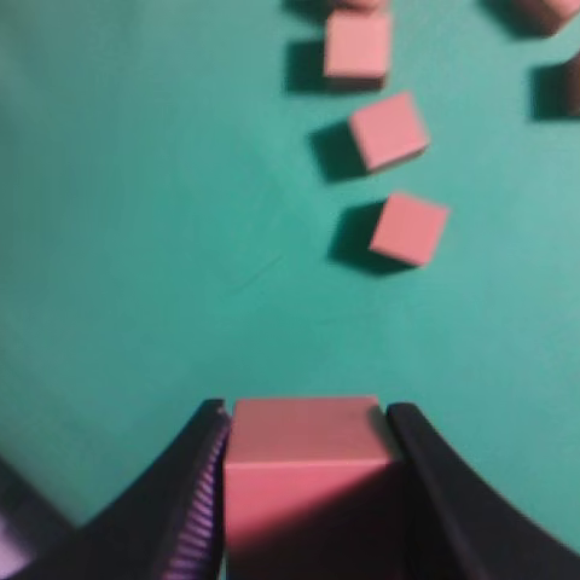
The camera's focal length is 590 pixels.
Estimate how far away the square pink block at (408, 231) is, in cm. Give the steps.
Physical span ≈ 3.1 cm
Opposite edges: (398, 259), (420, 199)
Apparent span = √((420 - 398)² + (259 - 199)²) = 64 px
Depth = focal length × physical span / apparent span = 590 × 3.1 / 64 = 28.6 cm
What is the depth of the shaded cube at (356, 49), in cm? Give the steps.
Physical span ≈ 3.3 cm
Opposite edges: (326, 48), (391, 51)
Apparent span = √((391 - 326)² + (51 - 48)²) = 65 px
Depth = focal length × physical span / apparent span = 590 × 3.3 / 65 = 30.0 cm
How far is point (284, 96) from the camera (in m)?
0.33
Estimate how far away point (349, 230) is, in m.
0.33
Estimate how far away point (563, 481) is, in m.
0.32
